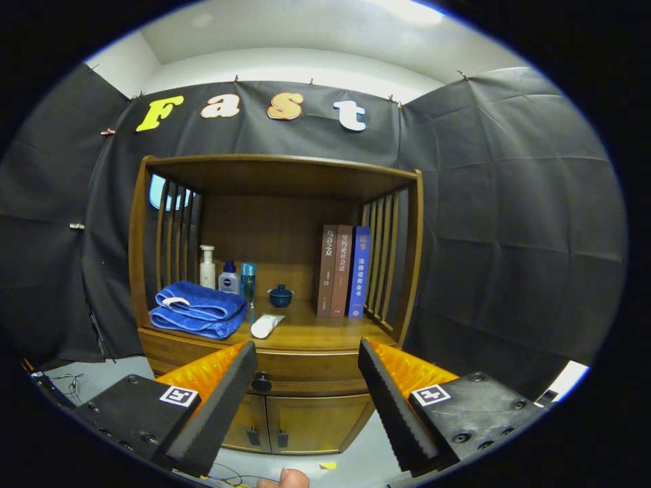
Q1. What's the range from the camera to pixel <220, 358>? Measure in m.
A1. 0.102m.

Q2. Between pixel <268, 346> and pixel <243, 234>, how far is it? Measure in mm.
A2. 431mm.

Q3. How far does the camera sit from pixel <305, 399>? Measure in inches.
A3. 13.1in.

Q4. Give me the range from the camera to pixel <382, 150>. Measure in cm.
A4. 116.2cm.

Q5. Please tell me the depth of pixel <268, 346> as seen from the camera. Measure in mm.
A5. 356mm.

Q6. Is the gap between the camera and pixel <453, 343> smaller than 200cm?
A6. Yes.

